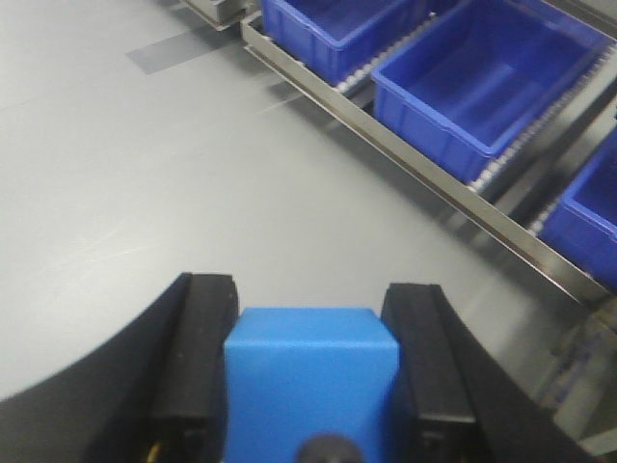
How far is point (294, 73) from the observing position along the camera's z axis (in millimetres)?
1406

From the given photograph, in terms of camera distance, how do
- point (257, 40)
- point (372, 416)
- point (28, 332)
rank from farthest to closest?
1. point (257, 40)
2. point (28, 332)
3. point (372, 416)

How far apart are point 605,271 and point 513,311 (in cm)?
26.4

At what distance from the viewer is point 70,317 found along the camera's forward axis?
112.9 centimetres

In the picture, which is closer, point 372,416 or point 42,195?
point 372,416

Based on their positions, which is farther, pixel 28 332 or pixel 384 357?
pixel 28 332

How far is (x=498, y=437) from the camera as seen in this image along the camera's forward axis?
74mm

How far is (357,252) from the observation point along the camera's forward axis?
1.316 meters

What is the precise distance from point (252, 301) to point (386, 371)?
1.114 m

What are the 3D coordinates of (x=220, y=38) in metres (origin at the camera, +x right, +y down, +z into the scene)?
(-0.285, -0.636, 1.766)

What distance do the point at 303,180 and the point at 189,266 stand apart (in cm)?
43.1

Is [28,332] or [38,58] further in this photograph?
[38,58]

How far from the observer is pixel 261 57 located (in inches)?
58.04

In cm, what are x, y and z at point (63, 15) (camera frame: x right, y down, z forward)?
(-84.4, -70.0, 172.7)

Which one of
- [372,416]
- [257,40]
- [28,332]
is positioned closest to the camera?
[372,416]

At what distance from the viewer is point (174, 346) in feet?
0.323

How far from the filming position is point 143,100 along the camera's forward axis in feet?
5.050

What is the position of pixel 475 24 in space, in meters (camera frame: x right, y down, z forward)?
(0.533, -0.555, 1.433)

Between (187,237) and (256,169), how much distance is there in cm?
30.8

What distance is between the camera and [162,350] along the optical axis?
0.094m

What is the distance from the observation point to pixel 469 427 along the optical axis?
0.079m

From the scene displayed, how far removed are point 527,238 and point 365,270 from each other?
0.405 metres

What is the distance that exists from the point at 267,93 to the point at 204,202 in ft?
1.638
